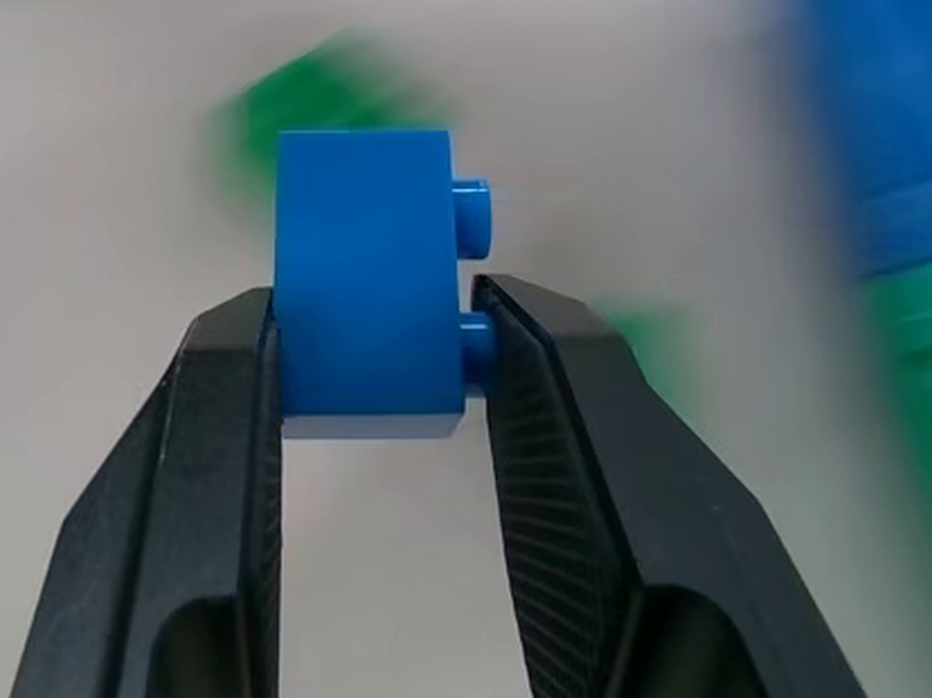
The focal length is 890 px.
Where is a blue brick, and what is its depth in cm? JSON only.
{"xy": [368, 289], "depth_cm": 9.3}
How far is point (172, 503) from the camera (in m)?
0.063
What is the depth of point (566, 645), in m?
0.067
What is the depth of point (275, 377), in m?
0.080
